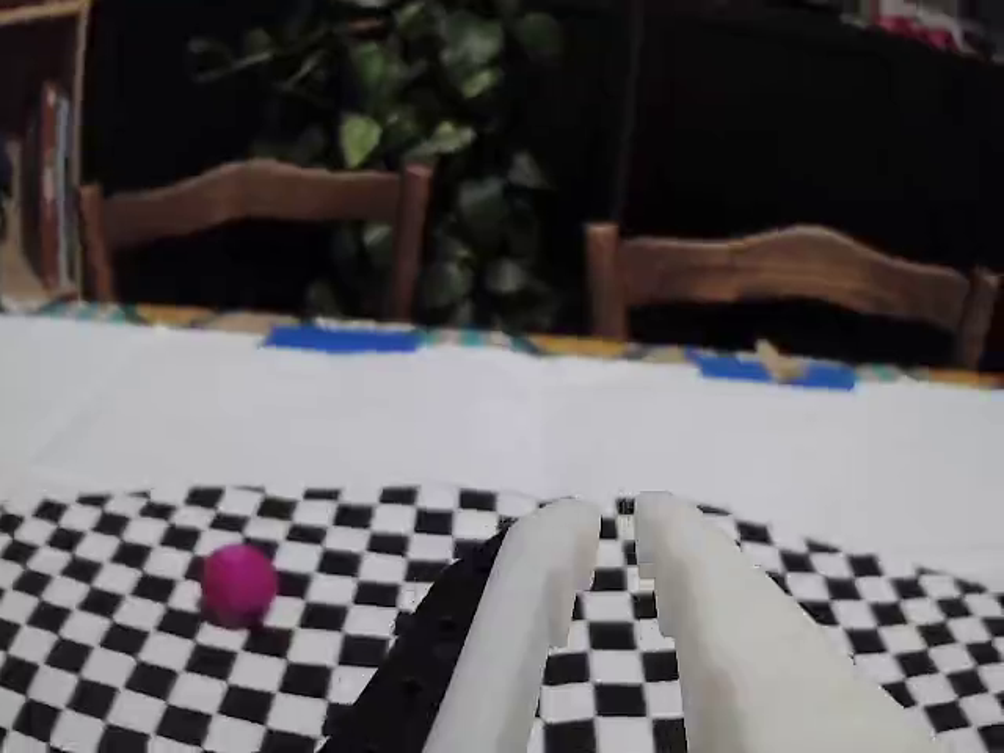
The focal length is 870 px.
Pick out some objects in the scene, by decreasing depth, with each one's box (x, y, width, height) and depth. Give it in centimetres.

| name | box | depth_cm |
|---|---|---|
| book | [14, 107, 28, 174] | 116.0 |
| book | [63, 96, 20, 194] | 106.5 |
| book | [55, 91, 22, 196] | 103.7 |
| book | [38, 82, 22, 207] | 100.1 |
| green leafy plant | [188, 0, 374, 329] | 93.6 |
| wooden chair | [80, 158, 351, 162] | 77.7 |
| wooden chair | [587, 224, 411, 145] | 70.7 |
| magenta ball | [201, 544, 77, 84] | 30.5 |
| black white checkered mat | [0, 488, 1004, 265] | 28.1 |

